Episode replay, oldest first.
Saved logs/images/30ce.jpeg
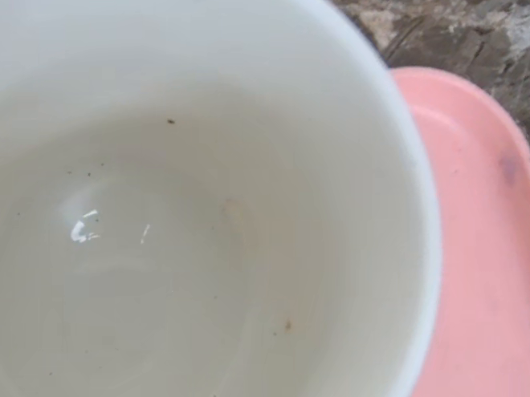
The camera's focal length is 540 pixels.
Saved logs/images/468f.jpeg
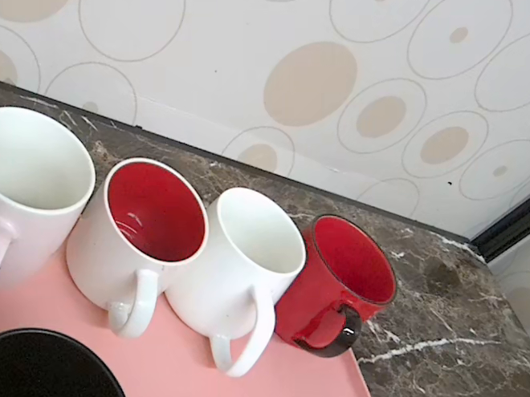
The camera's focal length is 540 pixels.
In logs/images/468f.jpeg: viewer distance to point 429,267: 749 mm
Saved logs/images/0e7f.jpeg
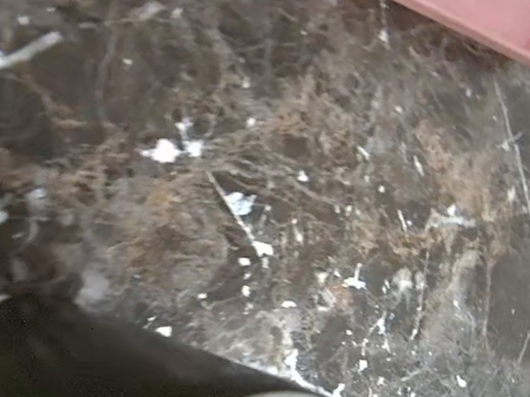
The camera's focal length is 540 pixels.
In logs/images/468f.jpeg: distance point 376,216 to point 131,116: 347 mm
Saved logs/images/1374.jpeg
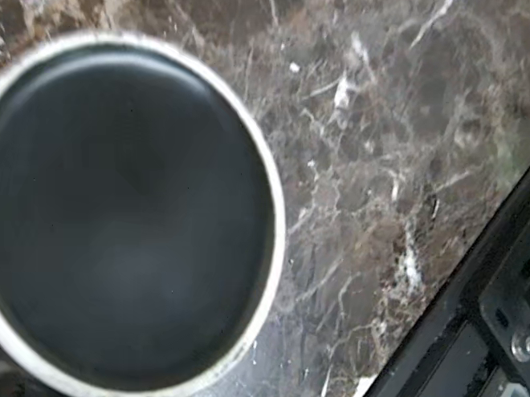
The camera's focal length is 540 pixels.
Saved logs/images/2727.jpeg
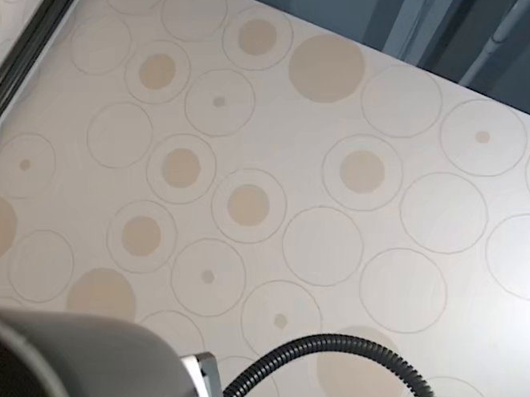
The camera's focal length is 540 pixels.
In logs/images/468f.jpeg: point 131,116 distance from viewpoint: 600 mm
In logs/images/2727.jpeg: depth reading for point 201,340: 724 mm
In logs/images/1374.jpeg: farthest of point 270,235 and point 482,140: point 482,140
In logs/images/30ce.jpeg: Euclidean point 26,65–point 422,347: 70 mm
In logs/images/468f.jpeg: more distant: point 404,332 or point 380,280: point 404,332
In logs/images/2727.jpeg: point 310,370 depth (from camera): 719 mm
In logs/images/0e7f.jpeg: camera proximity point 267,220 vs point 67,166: point 67,166
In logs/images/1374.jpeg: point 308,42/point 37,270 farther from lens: point 308,42
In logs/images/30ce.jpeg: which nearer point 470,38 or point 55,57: point 55,57
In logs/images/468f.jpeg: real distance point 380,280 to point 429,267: 268 mm
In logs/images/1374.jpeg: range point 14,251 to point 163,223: 35 mm
